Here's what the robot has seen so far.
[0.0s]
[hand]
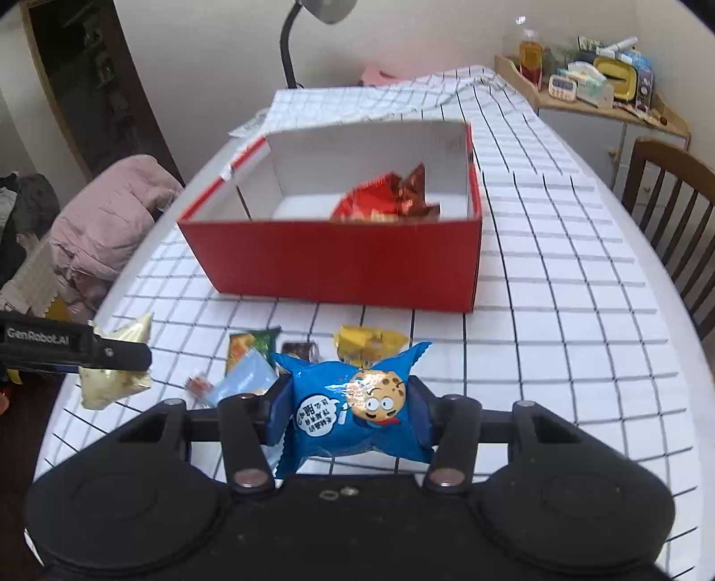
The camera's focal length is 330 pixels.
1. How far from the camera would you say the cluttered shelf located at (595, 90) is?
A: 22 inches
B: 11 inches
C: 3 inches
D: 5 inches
A: 22 inches
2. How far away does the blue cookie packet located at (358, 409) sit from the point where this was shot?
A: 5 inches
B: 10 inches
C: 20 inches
A: 5 inches
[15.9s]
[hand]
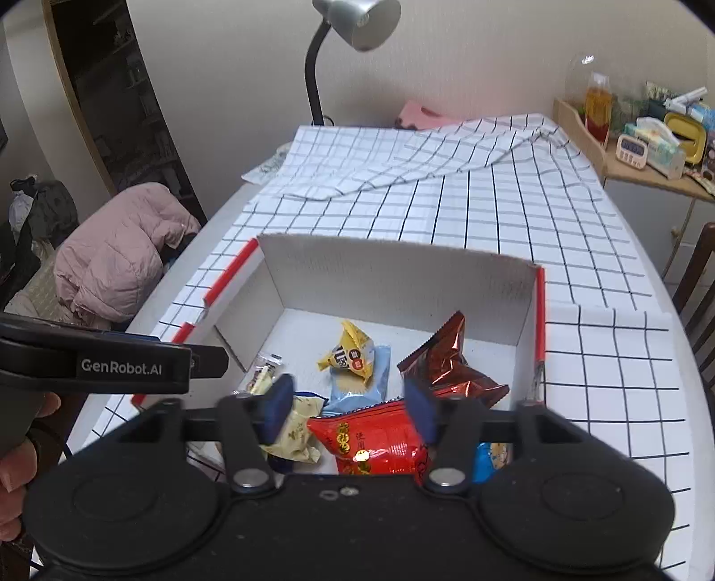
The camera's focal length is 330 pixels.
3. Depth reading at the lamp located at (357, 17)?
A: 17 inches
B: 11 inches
A: 17 inches
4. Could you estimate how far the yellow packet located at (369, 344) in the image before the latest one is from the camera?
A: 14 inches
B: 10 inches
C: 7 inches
B: 10 inches
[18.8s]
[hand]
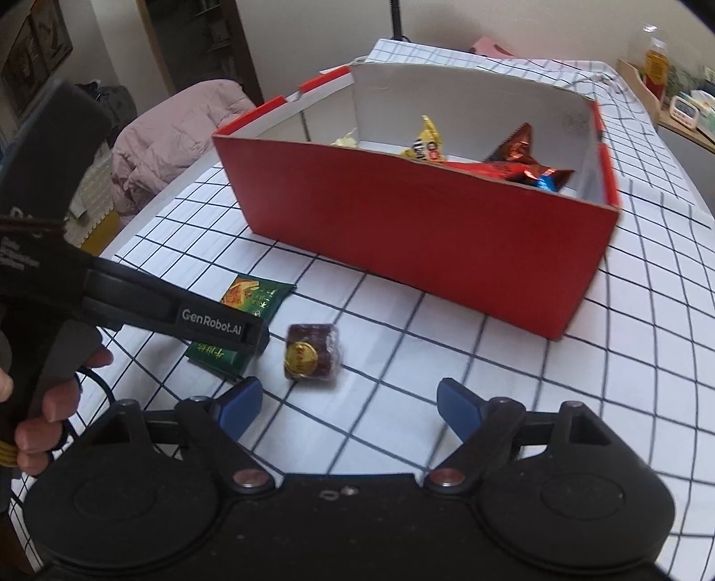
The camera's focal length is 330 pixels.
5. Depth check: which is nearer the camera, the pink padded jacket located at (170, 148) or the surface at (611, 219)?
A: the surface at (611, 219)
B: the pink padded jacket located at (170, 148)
A: the surface at (611, 219)
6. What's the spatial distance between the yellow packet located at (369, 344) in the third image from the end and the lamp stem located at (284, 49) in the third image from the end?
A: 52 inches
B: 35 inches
B: 35 inches
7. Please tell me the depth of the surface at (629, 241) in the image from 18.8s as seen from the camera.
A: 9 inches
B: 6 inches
A: 9 inches
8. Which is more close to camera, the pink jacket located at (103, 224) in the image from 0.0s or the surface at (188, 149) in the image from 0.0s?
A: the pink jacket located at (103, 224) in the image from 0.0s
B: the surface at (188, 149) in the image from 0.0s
A: the pink jacket located at (103, 224) in the image from 0.0s
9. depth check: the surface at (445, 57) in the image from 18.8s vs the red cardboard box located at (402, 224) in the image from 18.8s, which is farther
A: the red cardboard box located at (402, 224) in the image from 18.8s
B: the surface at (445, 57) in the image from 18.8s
B: the surface at (445, 57) in the image from 18.8s
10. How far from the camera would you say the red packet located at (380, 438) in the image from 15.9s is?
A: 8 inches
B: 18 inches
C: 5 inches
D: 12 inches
A: 8 inches
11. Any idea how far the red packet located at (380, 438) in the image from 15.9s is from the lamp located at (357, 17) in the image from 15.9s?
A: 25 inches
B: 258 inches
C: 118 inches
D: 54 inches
A: 25 inches
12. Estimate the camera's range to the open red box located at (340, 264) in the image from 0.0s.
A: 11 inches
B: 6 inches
A: 11 inches
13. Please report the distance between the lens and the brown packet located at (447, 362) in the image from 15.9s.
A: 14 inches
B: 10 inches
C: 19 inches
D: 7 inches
B: 10 inches
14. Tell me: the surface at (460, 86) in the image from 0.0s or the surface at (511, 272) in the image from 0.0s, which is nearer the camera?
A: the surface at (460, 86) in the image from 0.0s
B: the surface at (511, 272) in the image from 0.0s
B: the surface at (511, 272) in the image from 0.0s
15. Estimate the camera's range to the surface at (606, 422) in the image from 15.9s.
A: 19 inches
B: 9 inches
B: 9 inches
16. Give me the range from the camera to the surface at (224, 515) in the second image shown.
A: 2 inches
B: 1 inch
A: 2 inches
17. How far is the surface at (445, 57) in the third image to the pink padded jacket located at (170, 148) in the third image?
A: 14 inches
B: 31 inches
B: 31 inches
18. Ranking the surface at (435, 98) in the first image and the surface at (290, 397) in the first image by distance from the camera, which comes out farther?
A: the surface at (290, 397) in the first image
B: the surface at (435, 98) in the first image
B: the surface at (435, 98) in the first image
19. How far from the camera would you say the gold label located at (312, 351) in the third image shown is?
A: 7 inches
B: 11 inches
A: 7 inches
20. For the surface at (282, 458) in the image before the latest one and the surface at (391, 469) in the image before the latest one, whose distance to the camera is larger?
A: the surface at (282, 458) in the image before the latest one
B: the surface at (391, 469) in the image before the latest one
A: the surface at (282, 458) in the image before the latest one
